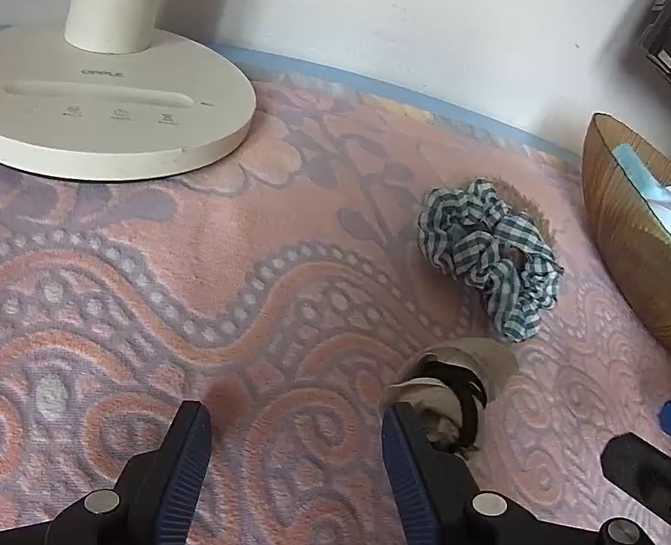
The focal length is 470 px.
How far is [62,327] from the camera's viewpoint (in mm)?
119

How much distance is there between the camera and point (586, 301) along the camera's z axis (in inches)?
10.28

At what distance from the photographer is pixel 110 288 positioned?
135 millimetres

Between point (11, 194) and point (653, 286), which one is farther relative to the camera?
point (653, 286)

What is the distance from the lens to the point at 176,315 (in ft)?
0.458

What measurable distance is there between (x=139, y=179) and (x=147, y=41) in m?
0.105

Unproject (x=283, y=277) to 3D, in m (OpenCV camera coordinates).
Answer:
(-0.019, 0.002, 0.169)

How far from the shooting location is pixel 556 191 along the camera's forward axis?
1.163 feet

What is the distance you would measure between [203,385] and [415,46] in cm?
33.4

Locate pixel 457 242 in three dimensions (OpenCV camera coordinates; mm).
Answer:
(52, -13, 195)

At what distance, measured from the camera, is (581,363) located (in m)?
0.218

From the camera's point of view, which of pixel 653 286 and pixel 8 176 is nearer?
pixel 8 176

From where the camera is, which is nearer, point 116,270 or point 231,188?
point 116,270

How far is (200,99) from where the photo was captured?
19.9 cm

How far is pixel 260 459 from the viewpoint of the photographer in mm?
122

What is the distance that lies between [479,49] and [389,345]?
32.4cm

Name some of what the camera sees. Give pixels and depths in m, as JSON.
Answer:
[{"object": "beige rolled sock", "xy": [451, 395], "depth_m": 0.139}, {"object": "lamp", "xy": [100, 113], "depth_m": 0.163}]

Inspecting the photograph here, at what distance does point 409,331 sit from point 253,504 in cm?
9.1
